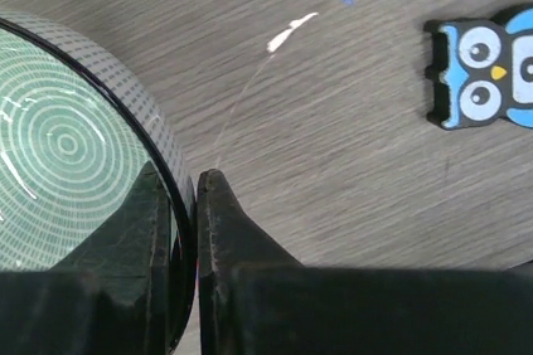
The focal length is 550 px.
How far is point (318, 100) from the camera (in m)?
0.256
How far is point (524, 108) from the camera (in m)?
0.234
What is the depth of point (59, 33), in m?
0.118
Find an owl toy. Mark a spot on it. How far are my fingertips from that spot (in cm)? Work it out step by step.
Where the fingertips would meet: at (187, 181), depth ≈ 14.9 cm
Owl toy: at (510, 71), depth ≈ 23.1 cm
Ahead = object depth − fingertip depth = 23.1 − 14.9 = 8.2 cm
Right of the fingertips ≈ 13.6 cm
Down from the fingertips ≈ -3.7 cm
Straight-line distance = √(ahead² + right² + down²) = √(8.2² + 13.6² + (-3.7)²) = 16.3 cm
